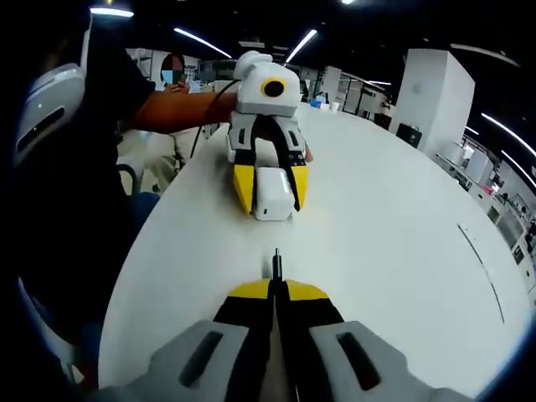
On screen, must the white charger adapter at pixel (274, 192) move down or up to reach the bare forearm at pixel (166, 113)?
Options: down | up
up
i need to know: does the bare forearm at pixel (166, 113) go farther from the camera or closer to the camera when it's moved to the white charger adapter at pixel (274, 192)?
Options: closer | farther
closer
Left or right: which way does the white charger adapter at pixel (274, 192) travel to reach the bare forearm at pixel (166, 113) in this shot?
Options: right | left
left
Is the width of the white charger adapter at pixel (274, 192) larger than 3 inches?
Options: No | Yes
No
